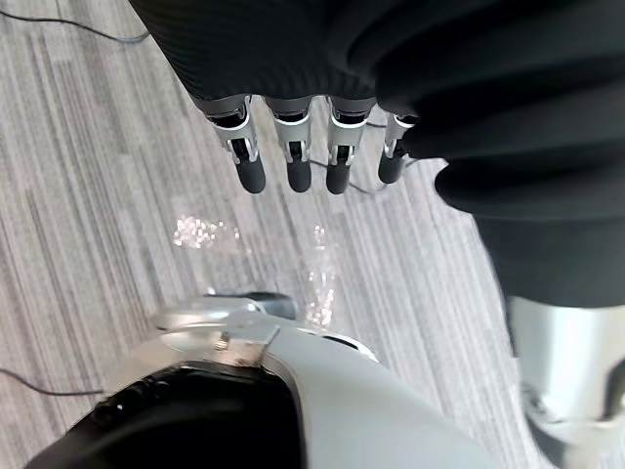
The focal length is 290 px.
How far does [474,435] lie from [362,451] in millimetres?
624

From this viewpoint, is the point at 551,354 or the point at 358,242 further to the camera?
the point at 358,242

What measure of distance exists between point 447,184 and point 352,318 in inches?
19.75

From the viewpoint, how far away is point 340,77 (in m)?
0.080

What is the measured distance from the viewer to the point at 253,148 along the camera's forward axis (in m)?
0.146

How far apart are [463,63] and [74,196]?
630 mm

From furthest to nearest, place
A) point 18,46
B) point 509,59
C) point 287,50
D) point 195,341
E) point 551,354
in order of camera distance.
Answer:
point 18,46, point 195,341, point 551,354, point 287,50, point 509,59

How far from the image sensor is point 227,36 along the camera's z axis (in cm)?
6.8

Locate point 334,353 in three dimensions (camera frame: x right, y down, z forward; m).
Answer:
(0.008, 0.064, 0.174)

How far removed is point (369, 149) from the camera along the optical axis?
23.36 inches

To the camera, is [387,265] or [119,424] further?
[387,265]

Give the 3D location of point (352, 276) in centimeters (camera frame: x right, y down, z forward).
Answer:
(5.9, 6.2, 55.9)

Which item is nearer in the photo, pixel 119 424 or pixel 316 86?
pixel 316 86

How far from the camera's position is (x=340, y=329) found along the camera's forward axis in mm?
549

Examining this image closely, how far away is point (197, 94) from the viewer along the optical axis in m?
0.094

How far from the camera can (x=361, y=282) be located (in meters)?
0.560

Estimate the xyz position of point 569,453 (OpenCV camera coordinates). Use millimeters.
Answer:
(97, 82, 113)

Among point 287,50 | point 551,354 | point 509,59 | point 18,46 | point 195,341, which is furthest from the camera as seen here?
point 18,46

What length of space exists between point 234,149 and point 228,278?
1.350 ft

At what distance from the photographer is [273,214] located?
546 mm

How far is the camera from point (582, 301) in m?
0.084

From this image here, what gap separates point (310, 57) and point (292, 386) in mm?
130

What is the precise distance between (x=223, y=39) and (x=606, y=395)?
6.27 inches
